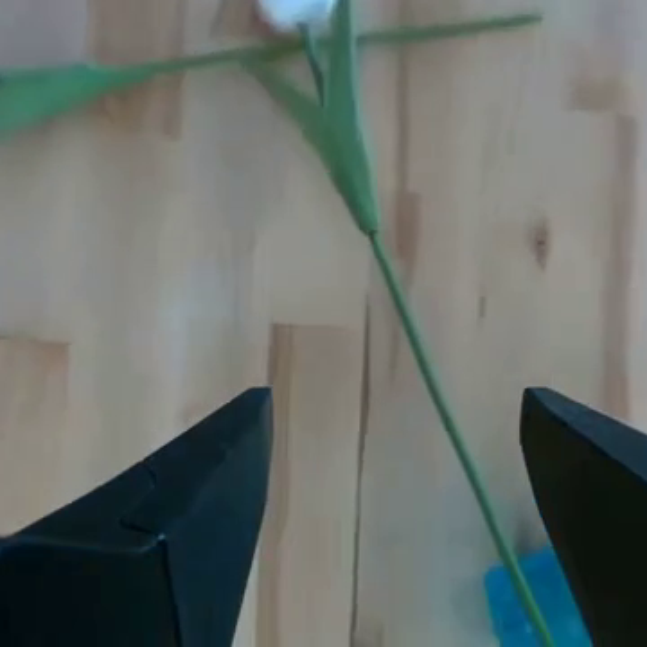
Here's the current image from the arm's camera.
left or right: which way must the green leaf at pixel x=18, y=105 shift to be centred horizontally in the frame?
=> right
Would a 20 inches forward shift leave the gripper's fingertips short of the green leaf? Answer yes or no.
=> no
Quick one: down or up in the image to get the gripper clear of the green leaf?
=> down
